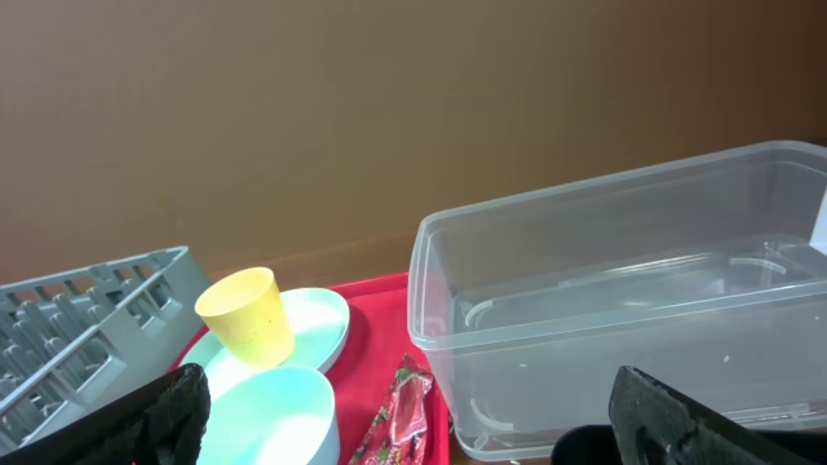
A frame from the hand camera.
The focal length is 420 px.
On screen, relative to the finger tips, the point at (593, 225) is higher.
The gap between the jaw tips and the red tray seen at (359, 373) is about 301 mm.
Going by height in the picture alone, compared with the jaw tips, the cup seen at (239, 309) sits higher.
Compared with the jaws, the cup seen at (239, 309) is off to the left.
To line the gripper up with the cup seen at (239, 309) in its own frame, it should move 150 mm left and 143 mm down.
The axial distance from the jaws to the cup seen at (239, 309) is 232 mm.
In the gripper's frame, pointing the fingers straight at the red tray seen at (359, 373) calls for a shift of 46 mm left and 203 mm down.
